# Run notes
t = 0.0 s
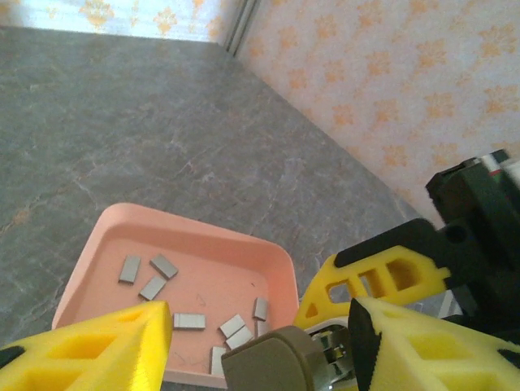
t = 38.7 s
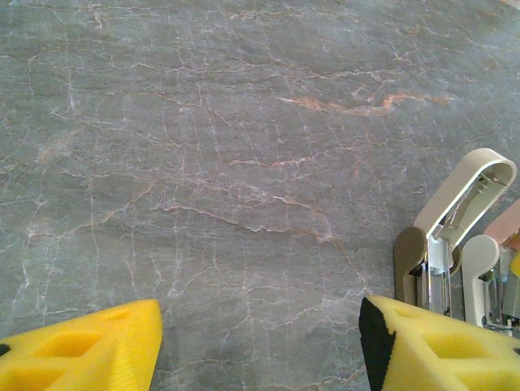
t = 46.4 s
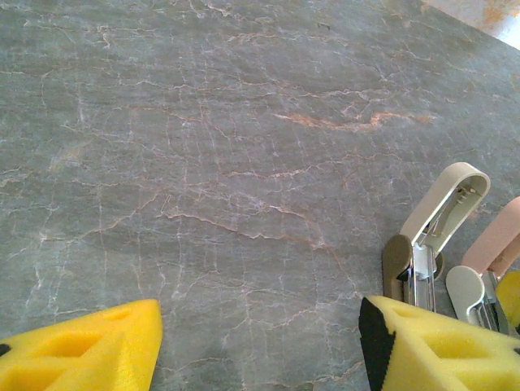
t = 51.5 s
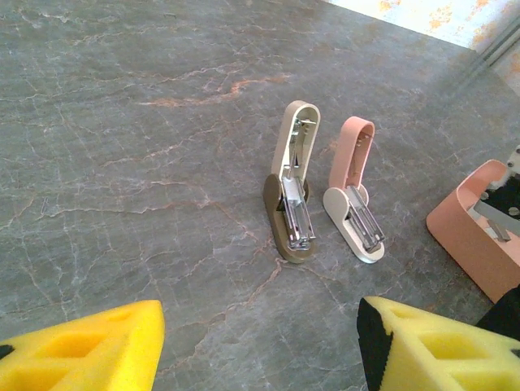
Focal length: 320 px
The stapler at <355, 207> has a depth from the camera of 25 cm.
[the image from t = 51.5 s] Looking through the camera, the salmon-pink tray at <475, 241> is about 27 cm away.
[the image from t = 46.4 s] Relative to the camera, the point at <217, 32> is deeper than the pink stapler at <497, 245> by 7 cm.
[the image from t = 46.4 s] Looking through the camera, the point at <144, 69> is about 22 cm away.
